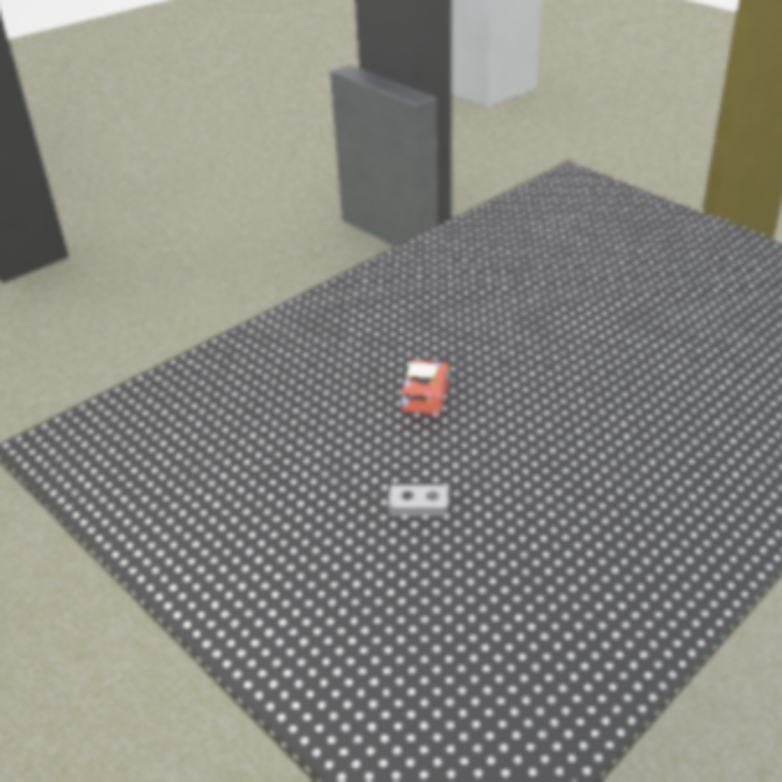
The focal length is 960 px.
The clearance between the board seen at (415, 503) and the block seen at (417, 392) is 6 inches.
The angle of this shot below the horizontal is 39 degrees.
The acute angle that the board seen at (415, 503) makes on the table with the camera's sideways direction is 3 degrees.
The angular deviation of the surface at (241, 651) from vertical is 90 degrees.
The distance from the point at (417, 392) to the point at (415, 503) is 7 inches.
